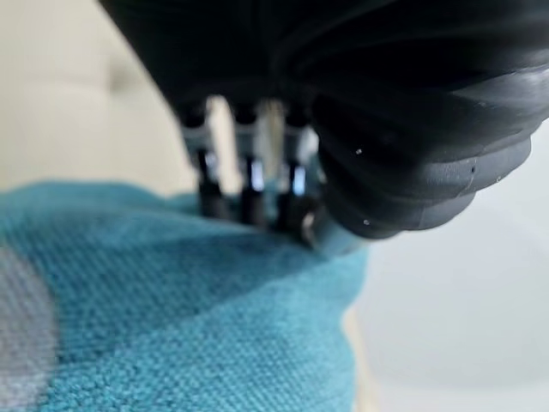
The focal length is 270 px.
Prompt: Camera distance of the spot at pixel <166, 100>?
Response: 9.9cm

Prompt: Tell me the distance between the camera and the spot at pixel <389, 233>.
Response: 9.0cm

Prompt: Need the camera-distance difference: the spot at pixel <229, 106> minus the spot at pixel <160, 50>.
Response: 2.8cm

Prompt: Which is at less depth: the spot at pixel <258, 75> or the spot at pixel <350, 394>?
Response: the spot at pixel <258, 75>

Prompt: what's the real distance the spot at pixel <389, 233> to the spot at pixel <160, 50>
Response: 9.3cm

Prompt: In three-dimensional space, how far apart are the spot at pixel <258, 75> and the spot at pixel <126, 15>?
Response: 4.0cm

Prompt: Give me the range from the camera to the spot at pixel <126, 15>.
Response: 7.6cm

